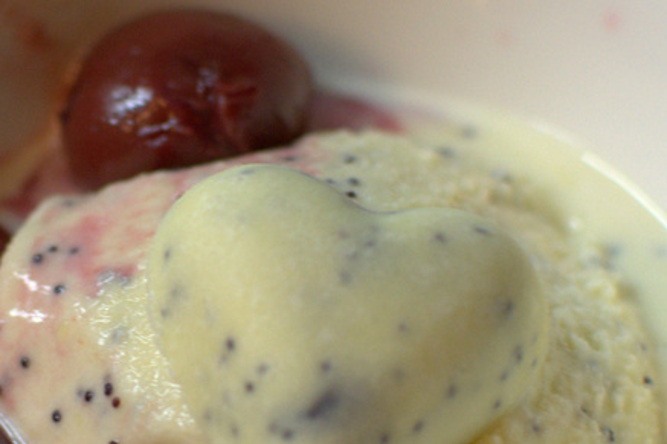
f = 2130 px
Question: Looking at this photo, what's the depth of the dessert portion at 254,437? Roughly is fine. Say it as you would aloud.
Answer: Sixteen centimetres.

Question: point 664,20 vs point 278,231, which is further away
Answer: Point 664,20.

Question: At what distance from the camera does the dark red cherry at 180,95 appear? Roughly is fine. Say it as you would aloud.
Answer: Nineteen centimetres.

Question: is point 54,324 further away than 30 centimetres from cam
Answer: No.

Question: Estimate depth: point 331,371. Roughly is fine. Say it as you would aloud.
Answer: Fifteen centimetres.

